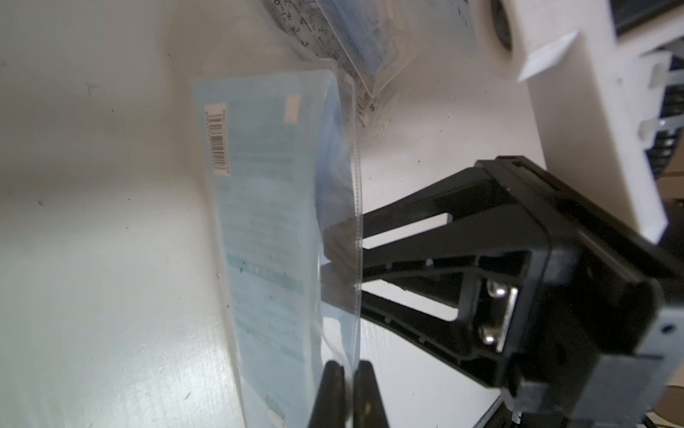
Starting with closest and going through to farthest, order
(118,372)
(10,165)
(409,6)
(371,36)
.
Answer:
1. (10,165)
2. (118,372)
3. (371,36)
4. (409,6)

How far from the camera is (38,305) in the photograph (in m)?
0.139

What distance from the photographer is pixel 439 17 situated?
0.304 meters

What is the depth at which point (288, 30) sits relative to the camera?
0.204 metres

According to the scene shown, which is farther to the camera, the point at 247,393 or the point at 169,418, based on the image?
the point at 247,393

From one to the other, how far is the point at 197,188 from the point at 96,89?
64 millimetres

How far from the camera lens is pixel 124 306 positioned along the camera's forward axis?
0.157 metres

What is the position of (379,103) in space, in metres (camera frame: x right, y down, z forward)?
(0.034, -0.093, 0.258)

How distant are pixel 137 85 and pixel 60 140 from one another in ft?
0.142

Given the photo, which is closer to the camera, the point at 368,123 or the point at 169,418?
the point at 169,418

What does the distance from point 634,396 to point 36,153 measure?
25.2 centimetres

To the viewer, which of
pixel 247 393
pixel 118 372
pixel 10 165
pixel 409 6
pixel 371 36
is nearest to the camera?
pixel 10 165

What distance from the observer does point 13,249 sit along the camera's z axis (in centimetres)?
13.3

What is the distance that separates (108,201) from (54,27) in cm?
7.8

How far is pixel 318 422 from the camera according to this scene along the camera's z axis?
69 mm

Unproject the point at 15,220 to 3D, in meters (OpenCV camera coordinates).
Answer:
(-0.148, 0.003, 0.133)

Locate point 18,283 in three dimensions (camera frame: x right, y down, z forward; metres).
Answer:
(-0.148, 0.030, 0.135)

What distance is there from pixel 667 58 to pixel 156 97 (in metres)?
0.218

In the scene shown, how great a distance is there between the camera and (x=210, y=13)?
175 mm

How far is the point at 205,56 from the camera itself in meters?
0.174

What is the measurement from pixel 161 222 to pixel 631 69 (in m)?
0.214

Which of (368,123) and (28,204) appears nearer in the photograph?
(28,204)

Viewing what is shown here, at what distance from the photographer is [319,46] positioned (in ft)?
0.719
